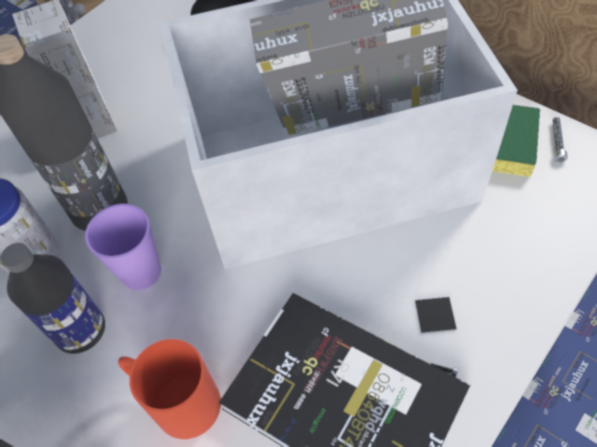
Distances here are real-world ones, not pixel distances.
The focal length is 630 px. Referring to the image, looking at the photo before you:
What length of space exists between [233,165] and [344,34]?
188 mm

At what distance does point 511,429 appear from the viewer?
1570mm

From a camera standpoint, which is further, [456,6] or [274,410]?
[456,6]

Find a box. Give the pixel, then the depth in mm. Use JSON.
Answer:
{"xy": [64, 57], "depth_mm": 878}

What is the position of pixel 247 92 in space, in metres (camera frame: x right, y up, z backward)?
(-0.077, 0.199, -0.950)

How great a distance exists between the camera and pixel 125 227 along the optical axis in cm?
83.5

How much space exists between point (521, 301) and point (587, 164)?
0.259 meters

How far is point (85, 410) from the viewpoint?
768 millimetres

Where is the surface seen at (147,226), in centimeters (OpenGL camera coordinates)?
(-18.8, -0.4, -78.2)

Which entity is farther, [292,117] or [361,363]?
[292,117]

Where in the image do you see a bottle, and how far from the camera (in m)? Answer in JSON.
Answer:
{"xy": [52, 299], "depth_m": 0.702}

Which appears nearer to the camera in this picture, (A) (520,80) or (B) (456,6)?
(B) (456,6)

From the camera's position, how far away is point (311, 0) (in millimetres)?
845

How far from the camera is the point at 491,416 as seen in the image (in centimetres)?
73.2

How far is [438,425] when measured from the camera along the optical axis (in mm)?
704

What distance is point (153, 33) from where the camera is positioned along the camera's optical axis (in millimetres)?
1151

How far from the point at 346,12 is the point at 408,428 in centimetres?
47.2

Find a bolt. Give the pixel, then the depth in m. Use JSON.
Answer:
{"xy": [559, 142], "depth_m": 0.932}

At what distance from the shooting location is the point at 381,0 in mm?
694

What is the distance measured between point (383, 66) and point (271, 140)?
0.957 ft
